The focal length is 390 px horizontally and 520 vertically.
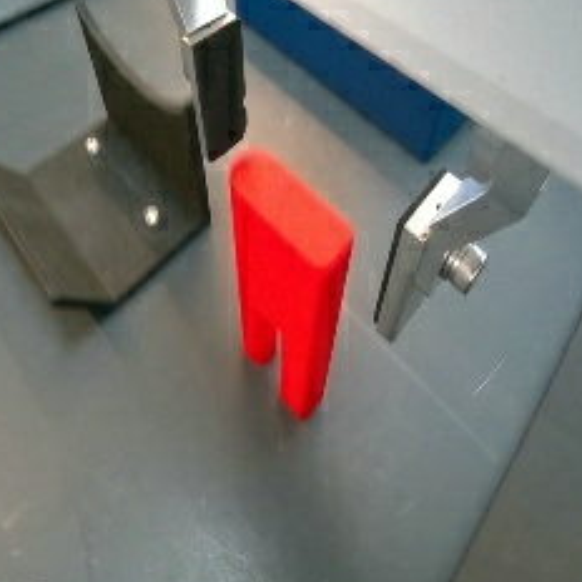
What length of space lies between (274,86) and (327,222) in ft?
0.779

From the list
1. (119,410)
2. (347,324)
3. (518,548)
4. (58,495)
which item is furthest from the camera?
(347,324)

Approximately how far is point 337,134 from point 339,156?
0.020 m

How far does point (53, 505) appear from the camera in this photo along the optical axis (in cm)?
18.8

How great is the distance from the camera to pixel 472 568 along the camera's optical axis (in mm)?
174

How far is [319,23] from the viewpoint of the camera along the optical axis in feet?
1.049

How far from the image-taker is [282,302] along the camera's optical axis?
160 mm

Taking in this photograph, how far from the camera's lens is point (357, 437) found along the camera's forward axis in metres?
0.210

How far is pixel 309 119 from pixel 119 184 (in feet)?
0.511

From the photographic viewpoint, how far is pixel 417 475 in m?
0.203

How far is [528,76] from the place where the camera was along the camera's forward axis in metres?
0.063

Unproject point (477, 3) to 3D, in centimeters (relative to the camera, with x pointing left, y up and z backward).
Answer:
(-3.1, 3.6, -6.5)

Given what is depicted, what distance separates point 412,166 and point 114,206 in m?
0.222

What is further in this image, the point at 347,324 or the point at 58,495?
the point at 347,324

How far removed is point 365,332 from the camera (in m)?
0.239

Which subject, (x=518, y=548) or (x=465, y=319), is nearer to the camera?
(x=518, y=548)

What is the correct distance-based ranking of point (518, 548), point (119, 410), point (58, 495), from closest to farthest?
point (518, 548), point (58, 495), point (119, 410)

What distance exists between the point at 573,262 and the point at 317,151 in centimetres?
18.9

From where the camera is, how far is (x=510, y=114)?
67 millimetres

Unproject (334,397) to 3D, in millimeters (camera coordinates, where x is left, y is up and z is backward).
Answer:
(-24, -45, -220)

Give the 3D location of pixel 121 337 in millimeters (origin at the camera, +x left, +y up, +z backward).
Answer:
(101, -21, -230)

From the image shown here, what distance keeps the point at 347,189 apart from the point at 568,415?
170mm

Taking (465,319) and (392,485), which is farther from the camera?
(465,319)
